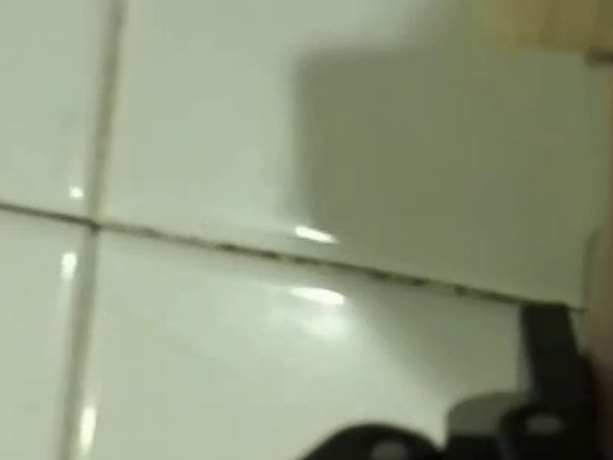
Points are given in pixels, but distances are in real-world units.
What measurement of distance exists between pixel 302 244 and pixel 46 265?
0.04 meters

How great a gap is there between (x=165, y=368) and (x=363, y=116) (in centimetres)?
5.6

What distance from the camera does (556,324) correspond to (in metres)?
0.15

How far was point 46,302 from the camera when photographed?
19.0cm

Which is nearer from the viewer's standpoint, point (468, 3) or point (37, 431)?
point (468, 3)

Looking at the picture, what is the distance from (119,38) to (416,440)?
8.7 cm

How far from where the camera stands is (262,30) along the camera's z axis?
6.79 inches

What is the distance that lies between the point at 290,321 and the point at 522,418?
6.6 cm

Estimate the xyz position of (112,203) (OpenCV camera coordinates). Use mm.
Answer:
(-31, -4, 183)

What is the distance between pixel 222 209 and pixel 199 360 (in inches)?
1.08

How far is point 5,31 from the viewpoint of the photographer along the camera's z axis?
0.18 m

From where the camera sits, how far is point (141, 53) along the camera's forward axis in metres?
0.18

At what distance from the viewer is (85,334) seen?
190 millimetres

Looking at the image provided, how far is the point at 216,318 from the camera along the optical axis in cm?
18.7

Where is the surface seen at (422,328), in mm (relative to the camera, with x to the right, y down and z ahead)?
(20, 17, 182)

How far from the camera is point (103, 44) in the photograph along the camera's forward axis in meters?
0.18

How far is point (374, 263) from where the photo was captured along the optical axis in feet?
0.59

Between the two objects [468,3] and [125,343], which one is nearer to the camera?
[468,3]

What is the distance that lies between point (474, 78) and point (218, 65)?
41 mm

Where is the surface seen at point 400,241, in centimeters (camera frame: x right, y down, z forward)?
(1.6, 0.2, 17.9)
